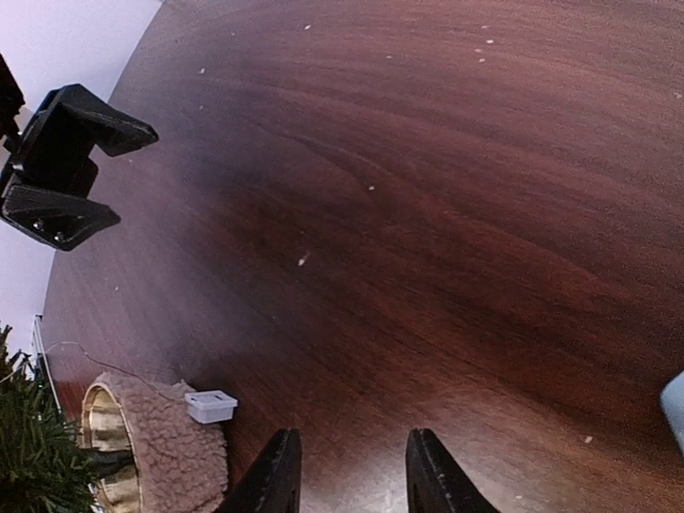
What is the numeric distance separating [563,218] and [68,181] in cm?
30.2

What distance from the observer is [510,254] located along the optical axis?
0.446 feet

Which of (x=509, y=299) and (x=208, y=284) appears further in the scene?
(x=208, y=284)

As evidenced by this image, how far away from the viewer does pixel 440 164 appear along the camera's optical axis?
0.523ft

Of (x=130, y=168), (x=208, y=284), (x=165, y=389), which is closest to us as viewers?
(x=165, y=389)

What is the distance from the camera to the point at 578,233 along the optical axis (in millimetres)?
122

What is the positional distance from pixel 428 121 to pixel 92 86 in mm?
692

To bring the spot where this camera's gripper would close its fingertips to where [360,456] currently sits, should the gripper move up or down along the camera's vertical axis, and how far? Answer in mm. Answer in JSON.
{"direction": "down", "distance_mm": 41}

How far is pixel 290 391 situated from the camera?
0.181m

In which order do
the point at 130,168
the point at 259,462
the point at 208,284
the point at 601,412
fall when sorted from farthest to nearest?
the point at 130,168 → the point at 208,284 → the point at 601,412 → the point at 259,462

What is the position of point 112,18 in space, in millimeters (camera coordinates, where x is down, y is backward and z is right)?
(-454, -494, -453)

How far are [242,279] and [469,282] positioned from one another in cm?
13.6

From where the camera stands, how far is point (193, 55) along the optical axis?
0.338 meters

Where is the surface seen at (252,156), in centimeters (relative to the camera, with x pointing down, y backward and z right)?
(-6.6, -23.4, -6.4)

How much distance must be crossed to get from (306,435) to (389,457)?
4.8cm

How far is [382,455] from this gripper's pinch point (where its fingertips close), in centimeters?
6.8

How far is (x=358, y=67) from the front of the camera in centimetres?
19.9

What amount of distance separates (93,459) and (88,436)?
0.040 m

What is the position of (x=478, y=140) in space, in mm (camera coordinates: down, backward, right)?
(-51, -151, 59)

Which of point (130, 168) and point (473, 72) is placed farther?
point (130, 168)

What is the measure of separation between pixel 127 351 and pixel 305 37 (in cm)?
31.0

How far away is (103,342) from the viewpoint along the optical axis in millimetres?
328

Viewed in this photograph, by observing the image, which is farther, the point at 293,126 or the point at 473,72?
the point at 293,126

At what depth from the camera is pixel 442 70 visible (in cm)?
16.7

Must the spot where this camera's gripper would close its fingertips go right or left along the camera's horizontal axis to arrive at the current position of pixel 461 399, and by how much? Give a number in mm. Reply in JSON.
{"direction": "right", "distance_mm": 45}

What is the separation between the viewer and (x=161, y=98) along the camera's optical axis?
35.5 cm

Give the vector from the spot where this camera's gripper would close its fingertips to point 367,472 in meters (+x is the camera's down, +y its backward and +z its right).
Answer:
(0.048, -0.057, 0.008)
